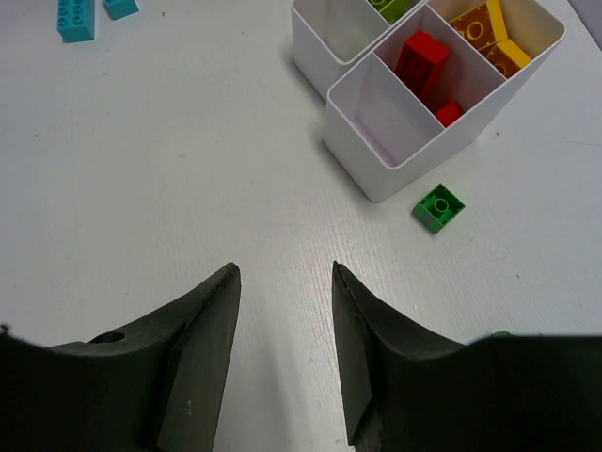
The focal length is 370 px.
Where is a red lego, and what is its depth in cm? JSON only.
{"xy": [423, 56], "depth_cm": 28.4}
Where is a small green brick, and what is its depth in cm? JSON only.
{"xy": [439, 206], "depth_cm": 34.8}
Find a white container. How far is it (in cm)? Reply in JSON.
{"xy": [383, 136], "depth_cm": 36.2}
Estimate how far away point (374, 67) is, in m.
0.314
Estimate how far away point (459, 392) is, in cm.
4.1
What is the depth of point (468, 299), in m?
0.330
